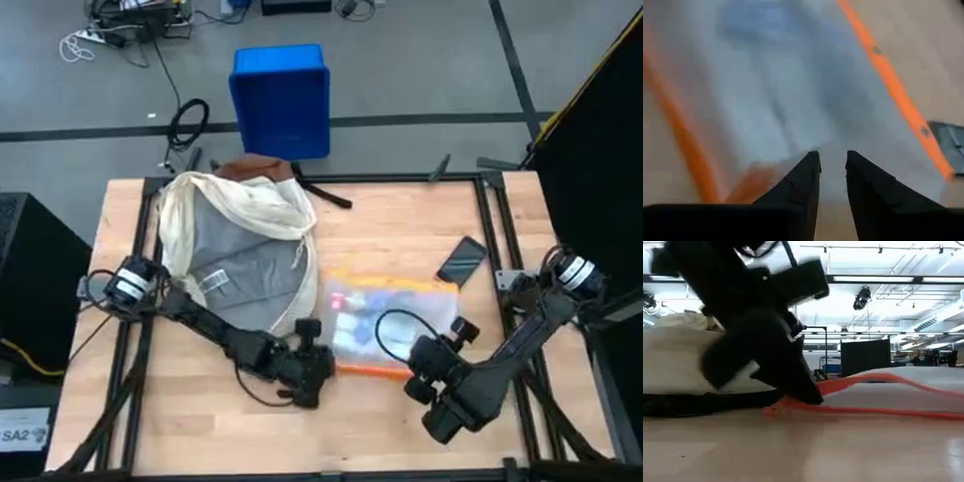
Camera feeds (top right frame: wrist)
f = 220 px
The photo places the zip pouch at (797, 100) at a depth of 22.3 cm.
Seen from the camera, the spot at pixel (806, 42) lies at a depth of 24.2 cm.
In the real scene, the spot at pixel (897, 38) and the zip pouch at (797, 100) are separated by 19.3 cm, point to point.
The depth of the spot at pixel (842, 62) is 25.3 cm.
